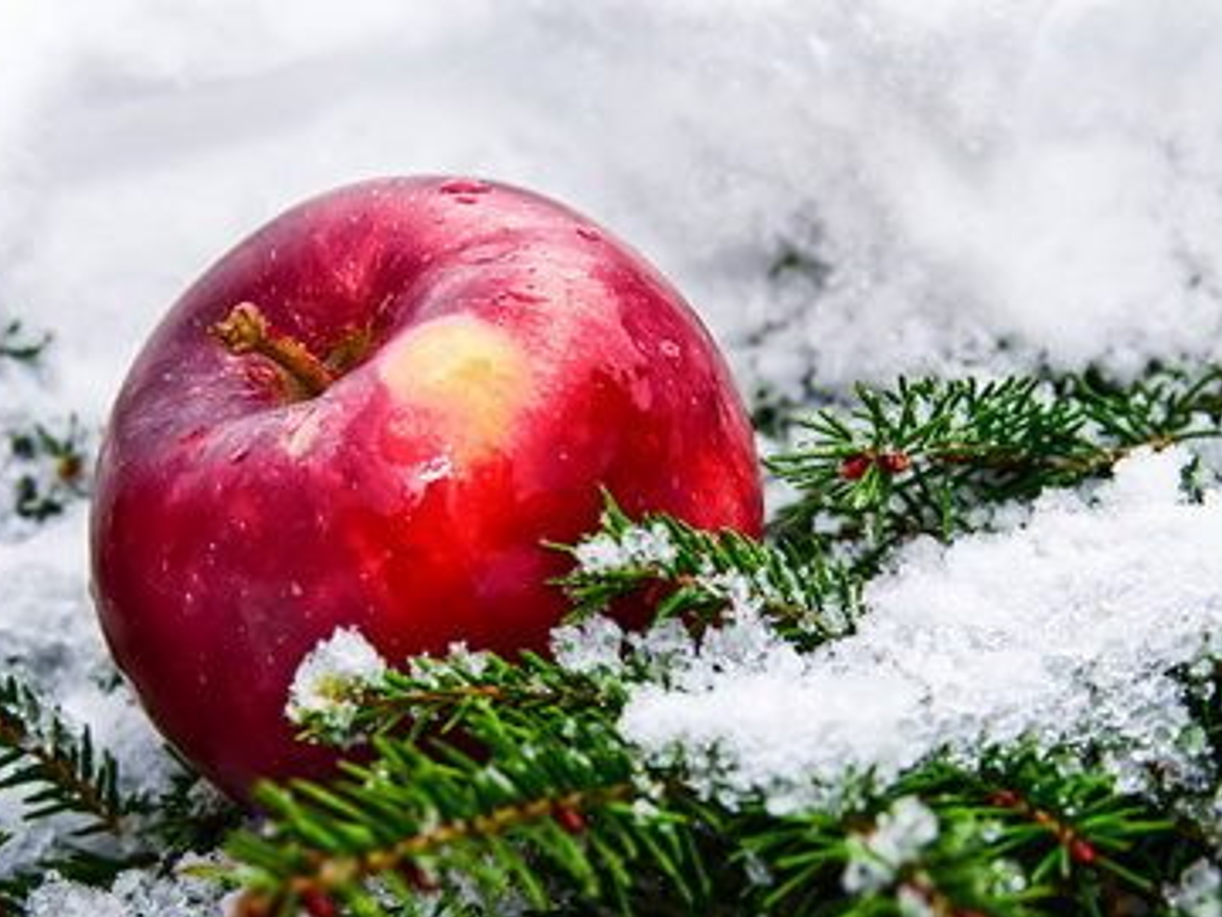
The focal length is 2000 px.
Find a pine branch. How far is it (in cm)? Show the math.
Pixel: (463, 830)
Endpoints: (239, 860), (694, 816)
Size in the image = sqrt((694 - 239)^2 + (860 - 816)^2) = 457 px
Real size: about 4.6 cm
Depth = focal length * real size / size in the image = 2000 * 4.6 / 457 = 20.1 cm
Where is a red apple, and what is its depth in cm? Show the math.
Pixel: (392, 450)
Endpoints: (100, 613), (670, 286)
Size in the image = sqrt((670 - 100)^2 + (613 - 286)^2) = 657 px
Real size: about 8.2 cm
Depth = focal length * real size / size in the image = 2000 * 8.2 / 657 = 25.0 cm
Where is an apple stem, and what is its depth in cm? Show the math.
Pixel: (273, 348)
Endpoints: (225, 320), (330, 385)
Size in the image = sqrt((330 - 225)^2 + (385 - 320)^2) = 123 px
Real size: about 1.6 cm
Depth = focal length * real size / size in the image = 2000 * 1.6 / 123 = 26.0 cm
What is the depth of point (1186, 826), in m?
0.22
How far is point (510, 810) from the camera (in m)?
0.20
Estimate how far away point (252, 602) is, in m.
0.24
